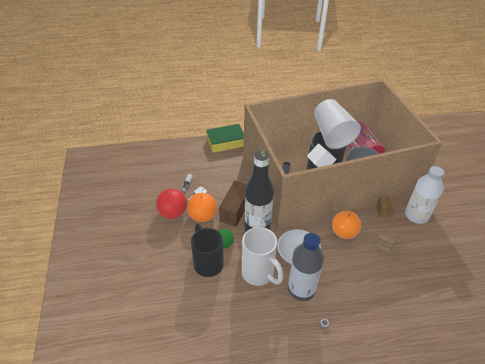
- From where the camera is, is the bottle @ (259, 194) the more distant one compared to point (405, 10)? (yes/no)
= No
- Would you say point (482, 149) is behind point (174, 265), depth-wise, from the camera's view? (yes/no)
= Yes
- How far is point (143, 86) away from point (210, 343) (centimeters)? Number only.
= 195.6
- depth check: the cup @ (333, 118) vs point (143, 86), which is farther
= point (143, 86)
